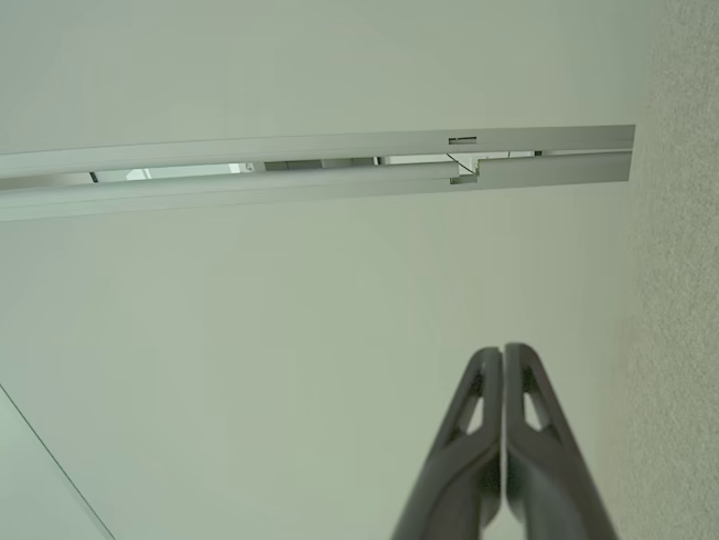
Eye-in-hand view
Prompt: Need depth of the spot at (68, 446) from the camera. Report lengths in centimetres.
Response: About 100.5 centimetres from the camera.

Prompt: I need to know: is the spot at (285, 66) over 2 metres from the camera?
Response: No.

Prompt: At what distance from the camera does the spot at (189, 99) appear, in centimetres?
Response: It's roughly 72.4 centimetres from the lens.

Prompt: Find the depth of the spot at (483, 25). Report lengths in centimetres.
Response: 62.6 centimetres from the camera.

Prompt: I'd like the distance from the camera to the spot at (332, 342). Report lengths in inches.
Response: The spot at (332, 342) sits about 34.1 inches away.

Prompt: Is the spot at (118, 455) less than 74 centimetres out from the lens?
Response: No.

